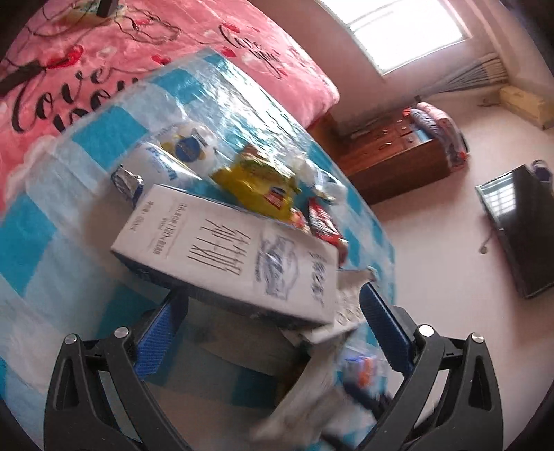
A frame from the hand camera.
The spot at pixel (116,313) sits 3.9 inches from the camera.
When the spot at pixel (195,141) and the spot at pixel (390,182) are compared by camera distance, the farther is the spot at pixel (390,182).
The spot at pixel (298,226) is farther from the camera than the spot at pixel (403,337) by 5.3 inches.
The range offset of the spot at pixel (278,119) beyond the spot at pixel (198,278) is 8.2 inches.
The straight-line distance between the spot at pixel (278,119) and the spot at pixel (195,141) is 7.2 inches.
